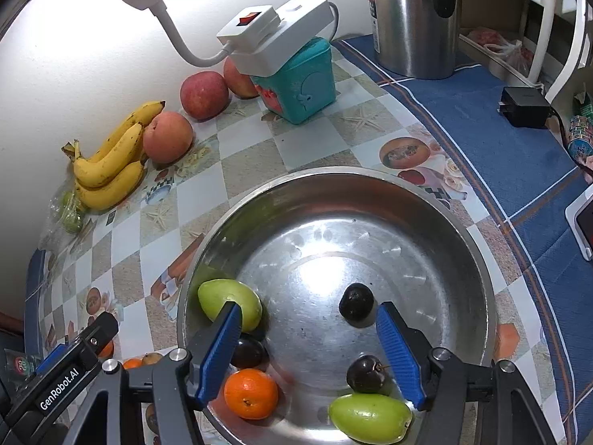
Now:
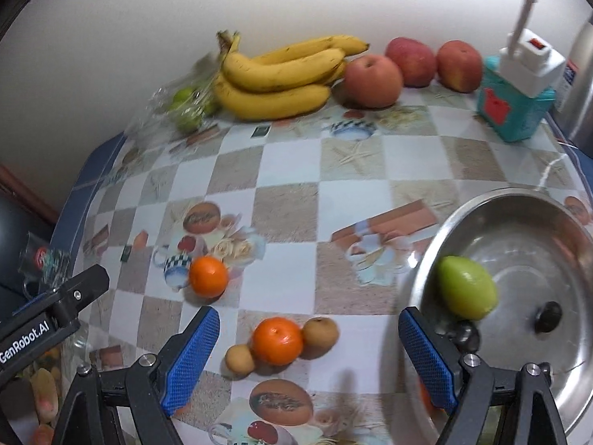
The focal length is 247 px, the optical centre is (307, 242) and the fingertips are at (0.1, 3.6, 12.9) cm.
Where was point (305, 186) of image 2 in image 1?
[133, 256]
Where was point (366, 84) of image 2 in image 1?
[154, 148]
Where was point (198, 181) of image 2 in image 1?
[86, 273]
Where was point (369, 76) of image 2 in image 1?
[154, 140]
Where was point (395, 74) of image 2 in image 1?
[174, 125]
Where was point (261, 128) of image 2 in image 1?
[111, 214]
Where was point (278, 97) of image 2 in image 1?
[111, 186]
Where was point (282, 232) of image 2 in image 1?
[128, 297]
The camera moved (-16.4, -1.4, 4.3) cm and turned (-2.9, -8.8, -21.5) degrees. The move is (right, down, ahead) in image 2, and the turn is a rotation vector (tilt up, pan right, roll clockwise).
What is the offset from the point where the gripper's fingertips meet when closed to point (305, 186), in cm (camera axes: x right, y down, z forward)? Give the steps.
Match in image 1: (133, 256)
Lens distortion: too large to triangulate
Depth by eye ≈ 23.9 cm
Right of the camera = (x - centre x) × depth / focal length = (305 - 307) × 23.9 / 247 = -0.2 cm
Down from the camera = (y - centre y) × depth / focal length = (186 - 242) × 23.9 / 247 = -5.4 cm
From the fingertips = (right, down, depth) - fingertips = (-0.2, -5.4, 23.9) - (0.1, 3.6, 12.9) = (-0.3, -9.0, 11.0) cm
Would the fingertips close on that exact spot? no
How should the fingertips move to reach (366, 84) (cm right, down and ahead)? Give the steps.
Match in image 1: (154, 148)
Lens distortion: too large to triangulate
Depth by eye ≈ 23.2 cm
Right of the camera ≈ 6.8 cm
Down from the camera ≈ -17.9 cm
From the fingertips = (right, down, depth) - fingertips = (6.8, -17.9, 23.2) - (0.1, 3.6, 12.9) = (6.7, -21.5, 10.3) cm
Would the fingertips close on that exact spot? no
